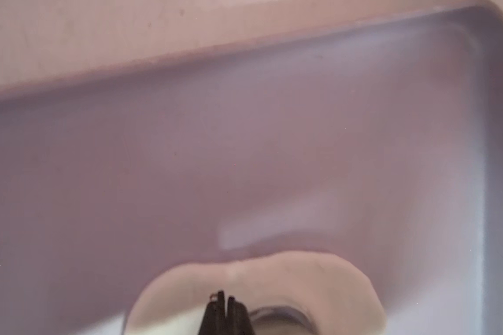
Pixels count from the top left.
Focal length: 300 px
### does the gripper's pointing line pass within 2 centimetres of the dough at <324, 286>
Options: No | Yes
No

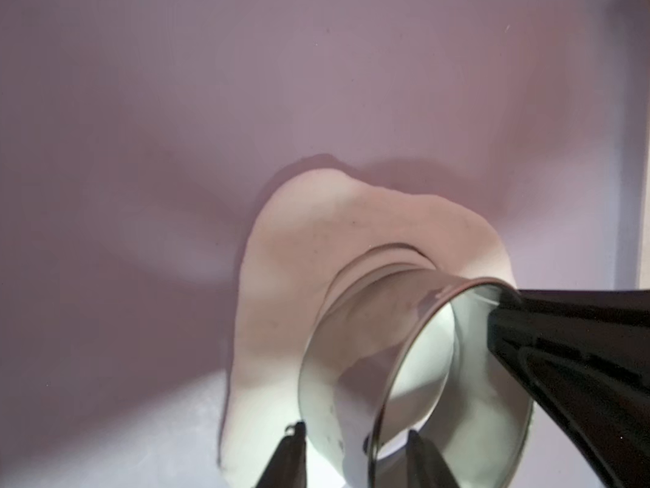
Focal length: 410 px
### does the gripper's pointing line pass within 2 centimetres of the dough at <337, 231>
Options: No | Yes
No

